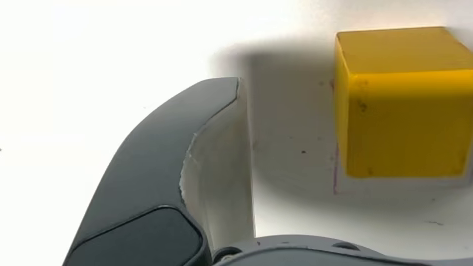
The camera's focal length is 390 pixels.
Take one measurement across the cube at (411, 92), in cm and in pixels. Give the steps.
Real size ≈ 5.5 cm
Edge pixels: (410, 178), (412, 28)
Size in pixels = √((412 - 410)² + (178 - 28)²) = 150 px
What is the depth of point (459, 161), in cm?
12.9
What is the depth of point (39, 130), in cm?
19.2
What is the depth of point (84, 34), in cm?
16.3
